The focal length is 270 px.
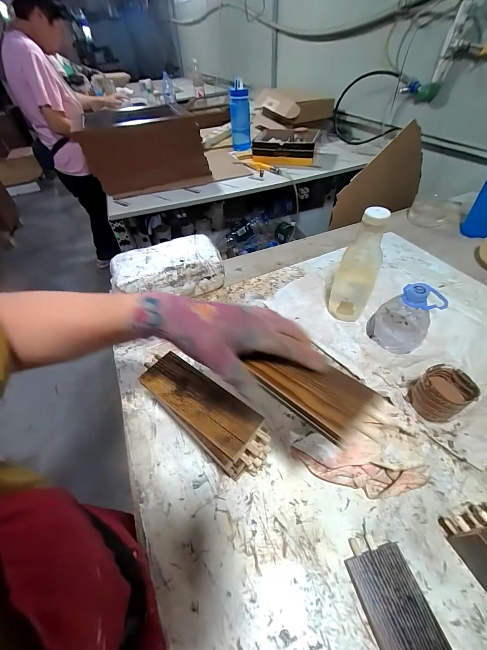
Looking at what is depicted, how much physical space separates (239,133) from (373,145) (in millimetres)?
852

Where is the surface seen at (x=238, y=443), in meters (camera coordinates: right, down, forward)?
(-0.006, 0.145, 0.328)

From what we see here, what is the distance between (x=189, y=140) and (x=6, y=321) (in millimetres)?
1228

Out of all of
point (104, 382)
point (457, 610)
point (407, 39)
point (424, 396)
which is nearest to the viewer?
point (457, 610)

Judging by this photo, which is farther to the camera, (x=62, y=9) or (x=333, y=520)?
(x=62, y=9)

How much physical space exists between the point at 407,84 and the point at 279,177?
576 millimetres

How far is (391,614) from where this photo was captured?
11.05 inches

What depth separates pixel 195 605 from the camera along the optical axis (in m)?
0.300

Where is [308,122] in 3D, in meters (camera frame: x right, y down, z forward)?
(0.352, -1.102, 1.468)

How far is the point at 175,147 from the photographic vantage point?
121.2cm

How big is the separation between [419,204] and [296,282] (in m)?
0.561

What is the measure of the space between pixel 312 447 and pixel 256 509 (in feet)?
0.361

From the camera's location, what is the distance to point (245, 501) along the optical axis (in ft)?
1.199

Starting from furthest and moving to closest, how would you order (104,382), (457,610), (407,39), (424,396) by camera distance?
(104,382) > (407,39) > (424,396) > (457,610)

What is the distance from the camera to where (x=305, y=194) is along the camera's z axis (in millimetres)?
1308

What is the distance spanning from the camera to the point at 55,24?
1558 millimetres

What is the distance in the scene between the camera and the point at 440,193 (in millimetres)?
1151

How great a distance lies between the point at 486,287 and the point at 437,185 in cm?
75.9

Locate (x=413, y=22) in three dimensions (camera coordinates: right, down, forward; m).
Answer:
(0.604, -1.070, 0.954)

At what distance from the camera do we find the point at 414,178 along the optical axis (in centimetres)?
112.7

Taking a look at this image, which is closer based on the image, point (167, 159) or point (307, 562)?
point (307, 562)

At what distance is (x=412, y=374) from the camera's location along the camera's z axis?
47.2 centimetres

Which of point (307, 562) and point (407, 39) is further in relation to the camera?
point (407, 39)
